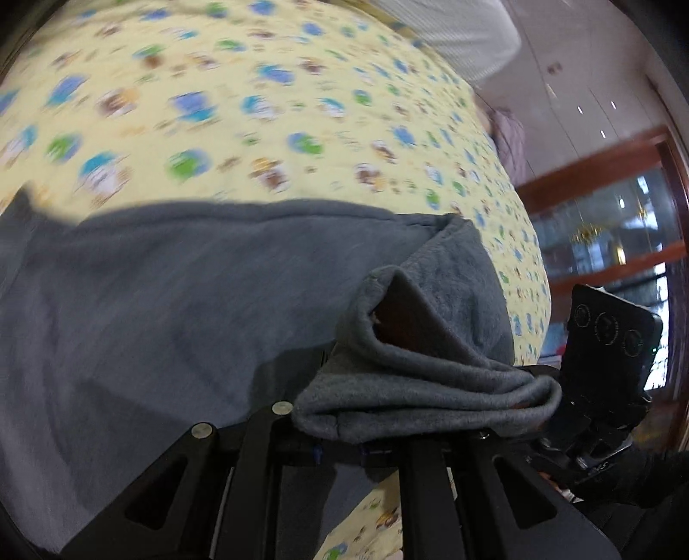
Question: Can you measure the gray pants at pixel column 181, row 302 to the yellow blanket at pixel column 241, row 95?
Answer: Best guess: 7.0 in.

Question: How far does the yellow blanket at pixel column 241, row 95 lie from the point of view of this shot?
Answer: It's about 6.6 in away.

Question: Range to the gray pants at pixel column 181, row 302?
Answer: The camera is 4.4 in from the gray pants at pixel column 181, row 302.

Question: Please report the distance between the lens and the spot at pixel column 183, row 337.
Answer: I'd estimate 4.3 in.

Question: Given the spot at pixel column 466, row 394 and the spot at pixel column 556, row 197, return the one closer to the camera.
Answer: The spot at pixel column 466, row 394 is nearer the lens.

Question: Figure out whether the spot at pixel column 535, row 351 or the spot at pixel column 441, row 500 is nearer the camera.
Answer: The spot at pixel column 441, row 500, I think.

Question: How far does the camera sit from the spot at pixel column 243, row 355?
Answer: It's about 4.9 in away.

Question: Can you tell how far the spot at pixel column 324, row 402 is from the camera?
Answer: Roughly 2.9 in.

